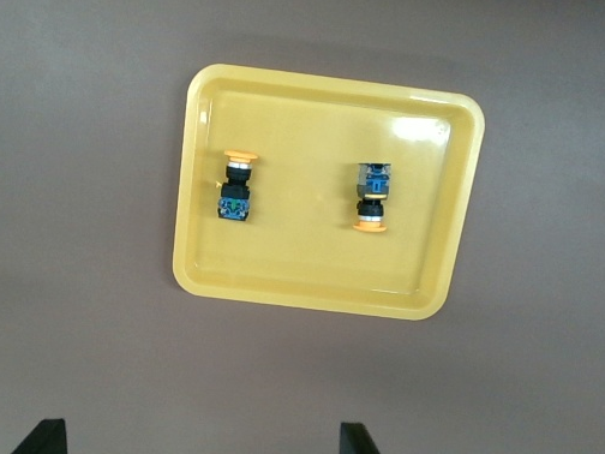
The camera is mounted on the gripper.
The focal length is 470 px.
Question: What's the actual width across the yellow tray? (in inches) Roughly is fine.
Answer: 13

